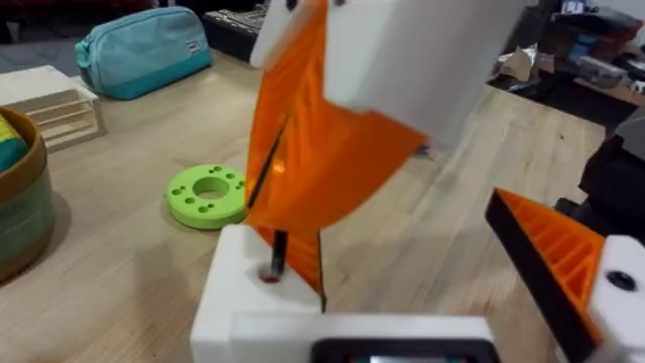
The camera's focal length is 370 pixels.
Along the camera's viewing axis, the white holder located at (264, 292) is 11.9 centimetres out.
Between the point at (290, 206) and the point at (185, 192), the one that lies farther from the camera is the point at (185, 192).
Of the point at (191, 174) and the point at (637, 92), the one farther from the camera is the point at (637, 92).
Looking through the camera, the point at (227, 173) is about 41.3 centimetres away.
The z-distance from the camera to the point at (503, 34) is 9.5 centimetres.
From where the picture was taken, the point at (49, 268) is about 30.9 centimetres away.
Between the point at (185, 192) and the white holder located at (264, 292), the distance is 28.9 centimetres.
